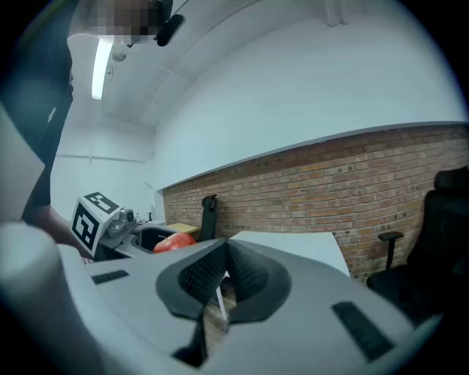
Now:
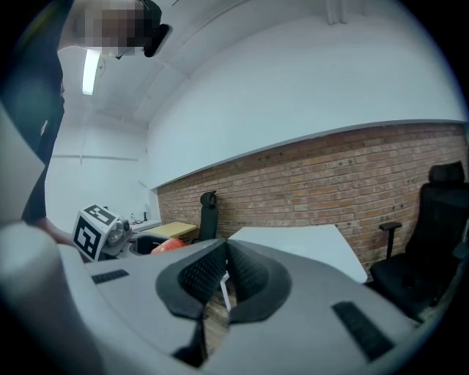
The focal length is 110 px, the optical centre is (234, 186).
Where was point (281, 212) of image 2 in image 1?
[279, 217]
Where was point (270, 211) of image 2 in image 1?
[268, 216]
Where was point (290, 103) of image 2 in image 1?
[288, 110]
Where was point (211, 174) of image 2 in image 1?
[213, 178]
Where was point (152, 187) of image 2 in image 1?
[158, 189]
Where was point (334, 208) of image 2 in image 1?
[332, 215]
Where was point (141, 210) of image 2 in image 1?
[146, 210]
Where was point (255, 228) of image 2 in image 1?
[253, 233]
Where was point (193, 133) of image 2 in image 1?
[197, 139]
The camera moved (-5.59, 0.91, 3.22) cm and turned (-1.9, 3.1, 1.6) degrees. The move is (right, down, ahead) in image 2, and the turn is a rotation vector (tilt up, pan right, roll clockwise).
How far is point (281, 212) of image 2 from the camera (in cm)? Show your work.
Same point in image 1: (279, 217)
Lens distortion: small
Without the rotation = (279, 217) rotated by (1.9, -3.1, -1.6) degrees = (273, 211)
Parallax in x = 273 - 281 = -8 px, too small to triangulate
Depth by eye: about 83.1 cm
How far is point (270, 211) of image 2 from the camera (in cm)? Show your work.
Same point in image 1: (268, 216)
Lens distortion: small
Without the rotation = (268, 216) rotated by (1.9, -3.1, -1.6) degrees = (262, 211)
Parallax in x = 262 - 270 = -8 px, too small to triangulate
Depth by eye: about 87.6 cm
